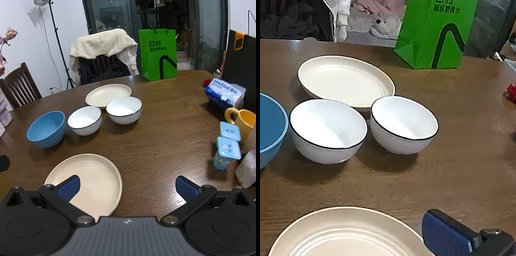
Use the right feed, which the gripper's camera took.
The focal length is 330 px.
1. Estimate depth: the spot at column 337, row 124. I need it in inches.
20.6 in
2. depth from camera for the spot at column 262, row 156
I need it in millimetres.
380 mm
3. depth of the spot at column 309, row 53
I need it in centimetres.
77.3 cm
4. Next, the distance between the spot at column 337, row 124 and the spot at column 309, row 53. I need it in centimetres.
32.7 cm
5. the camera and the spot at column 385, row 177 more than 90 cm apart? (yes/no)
no
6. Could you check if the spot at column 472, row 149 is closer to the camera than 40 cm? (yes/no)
no
